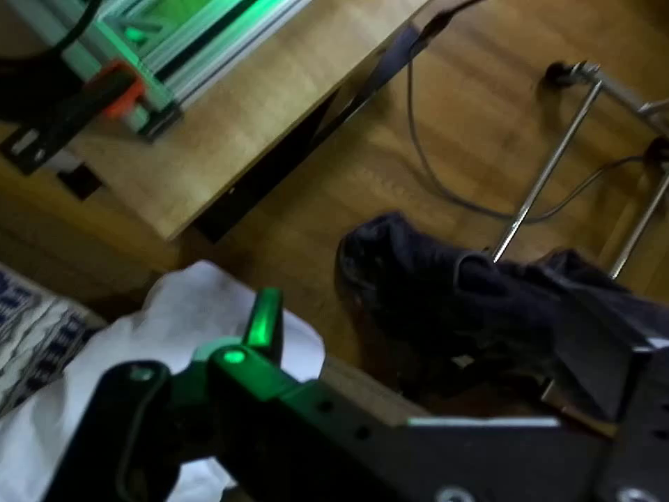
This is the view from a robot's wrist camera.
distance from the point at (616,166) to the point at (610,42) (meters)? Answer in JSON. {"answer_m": 0.306}
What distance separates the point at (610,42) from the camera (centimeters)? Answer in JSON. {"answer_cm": 127.2}
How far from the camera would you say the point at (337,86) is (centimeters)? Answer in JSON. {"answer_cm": 46.6}
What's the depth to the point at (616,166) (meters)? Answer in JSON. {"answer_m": 1.263}
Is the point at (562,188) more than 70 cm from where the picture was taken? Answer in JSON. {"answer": true}
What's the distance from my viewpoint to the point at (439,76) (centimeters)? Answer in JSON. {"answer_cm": 118.8}
